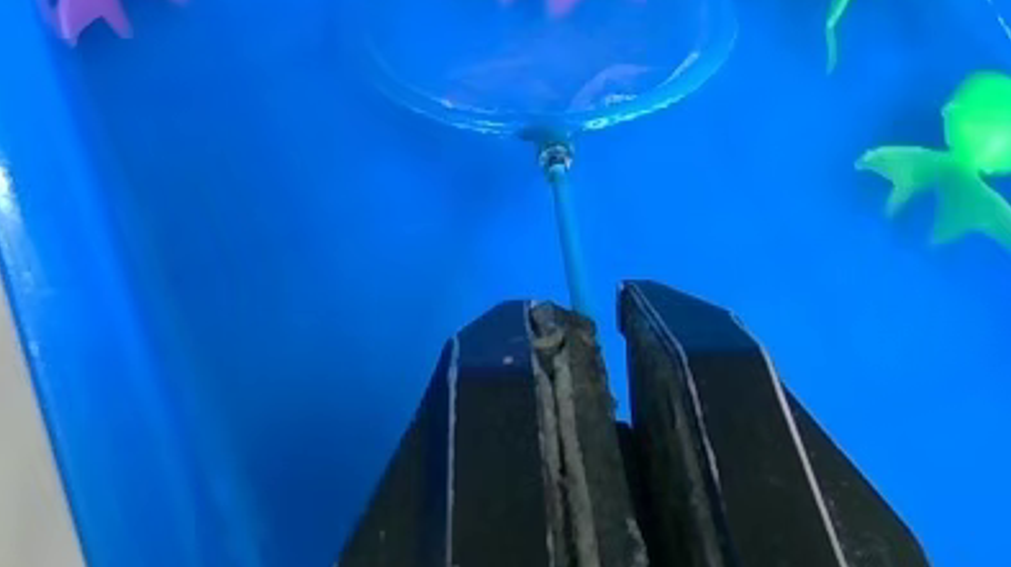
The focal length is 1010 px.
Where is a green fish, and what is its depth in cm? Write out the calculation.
Location: (989, 114)
Edges: (939, 241), (954, 93)
Apparent span = √((954 - 939)² + (241 - 93)²) = 149 px
Real span ≈ 3.0 cm
Distance = focal length · real span / apparent span = 1010 · 3.0 / 149 = 20.3 cm
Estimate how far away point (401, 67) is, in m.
0.178
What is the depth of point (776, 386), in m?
0.073
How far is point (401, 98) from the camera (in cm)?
17.5
